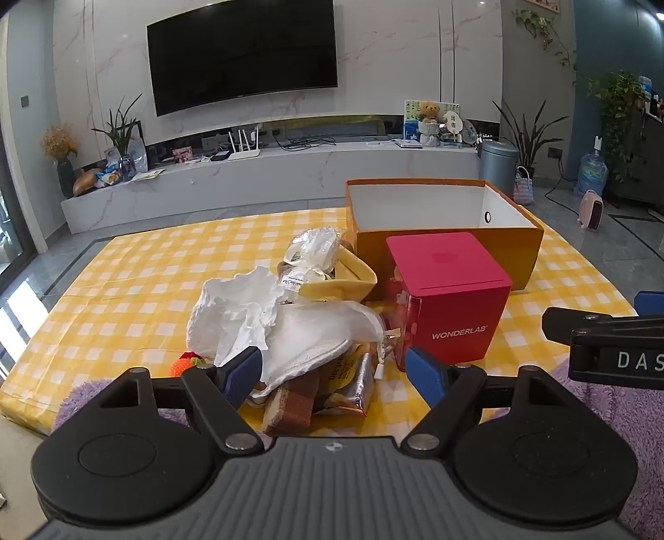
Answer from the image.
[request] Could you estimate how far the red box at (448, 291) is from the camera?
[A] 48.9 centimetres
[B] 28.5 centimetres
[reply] [B]
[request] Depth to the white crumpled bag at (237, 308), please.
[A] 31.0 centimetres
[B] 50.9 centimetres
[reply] [A]
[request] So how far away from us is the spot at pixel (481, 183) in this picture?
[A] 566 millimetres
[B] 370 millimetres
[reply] [A]
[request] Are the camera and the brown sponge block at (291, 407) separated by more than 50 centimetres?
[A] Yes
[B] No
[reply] [B]
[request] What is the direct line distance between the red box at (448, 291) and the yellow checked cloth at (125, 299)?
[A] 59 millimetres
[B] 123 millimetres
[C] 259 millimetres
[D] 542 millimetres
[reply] [D]
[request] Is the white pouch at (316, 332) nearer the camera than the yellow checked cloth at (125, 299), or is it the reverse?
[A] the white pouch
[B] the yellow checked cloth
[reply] [A]
